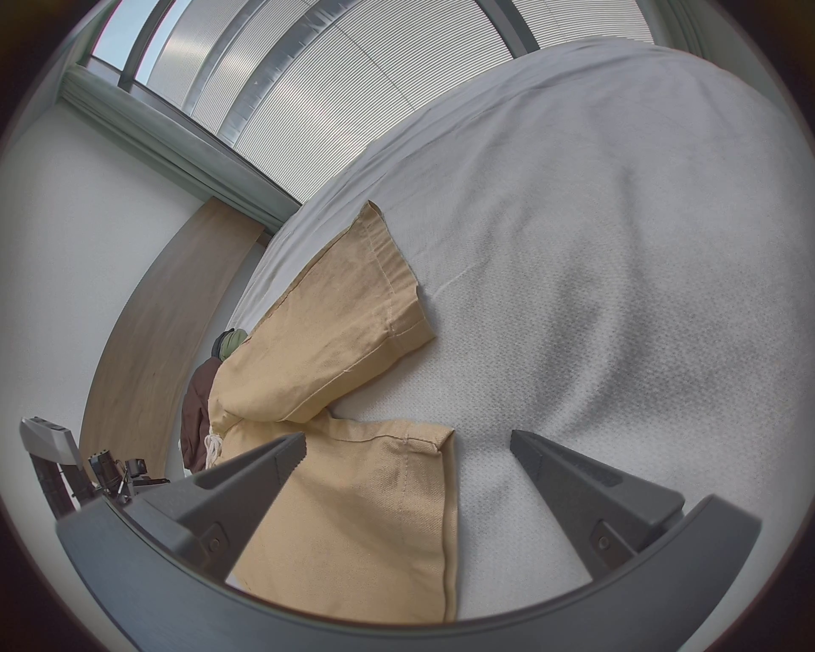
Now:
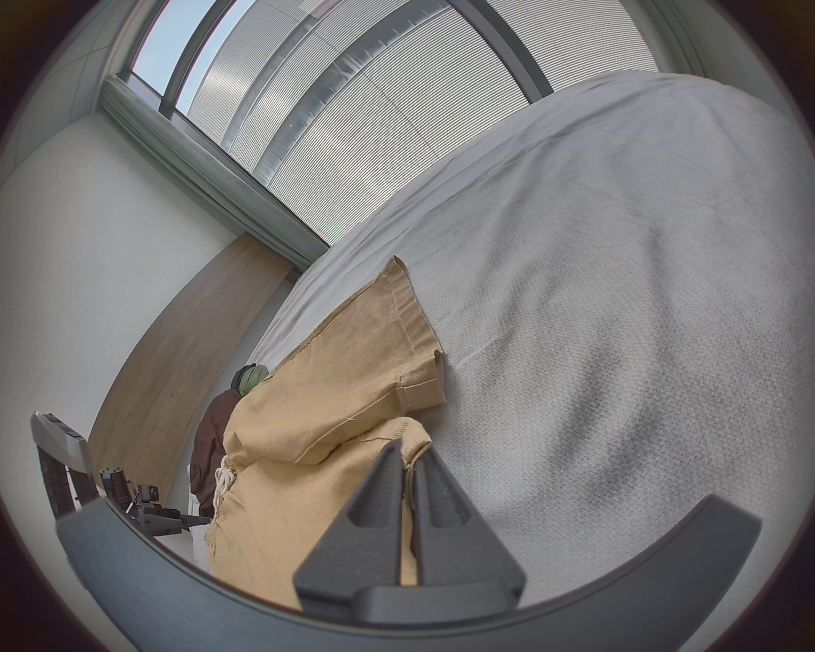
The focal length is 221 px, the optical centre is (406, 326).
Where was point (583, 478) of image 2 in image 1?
[563, 386]
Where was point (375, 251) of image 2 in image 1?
[349, 200]
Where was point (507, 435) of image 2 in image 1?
[485, 351]
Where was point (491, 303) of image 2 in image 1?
[466, 234]
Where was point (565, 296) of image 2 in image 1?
[538, 223]
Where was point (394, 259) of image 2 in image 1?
[368, 204]
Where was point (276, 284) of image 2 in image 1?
[247, 248]
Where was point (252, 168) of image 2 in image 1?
[216, 130]
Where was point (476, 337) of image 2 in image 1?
[451, 265]
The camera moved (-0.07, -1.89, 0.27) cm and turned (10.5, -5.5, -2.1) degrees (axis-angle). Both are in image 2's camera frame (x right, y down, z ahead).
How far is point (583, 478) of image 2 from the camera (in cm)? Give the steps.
Same point in image 1: (563, 386)
Lens distortion: too large to triangulate
Estimated depth ≈ 5.8 cm
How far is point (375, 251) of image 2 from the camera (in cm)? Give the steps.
Same point in image 1: (349, 200)
Lens distortion: too large to triangulate
Estimated depth ≈ 43.8 cm
